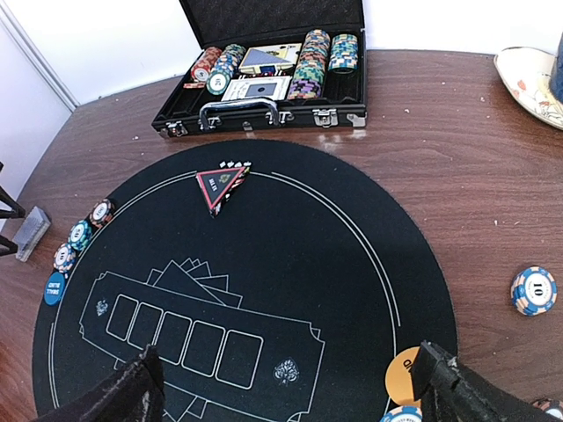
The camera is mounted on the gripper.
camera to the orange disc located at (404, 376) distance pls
7.2 in
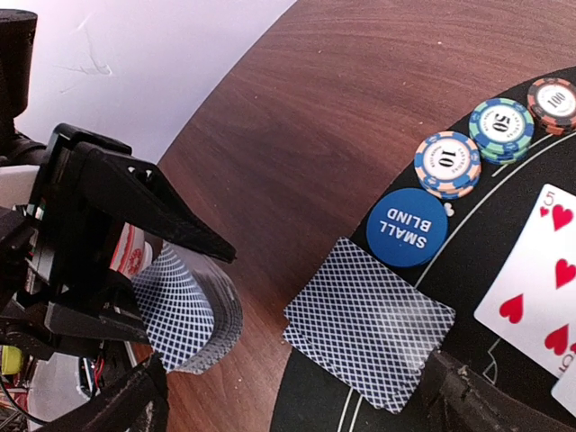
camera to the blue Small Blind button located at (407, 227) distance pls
6.5 in
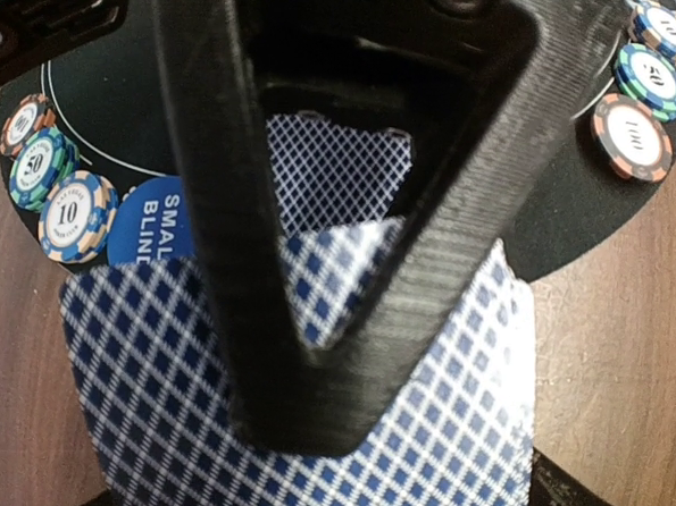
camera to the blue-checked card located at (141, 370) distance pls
1.8 in
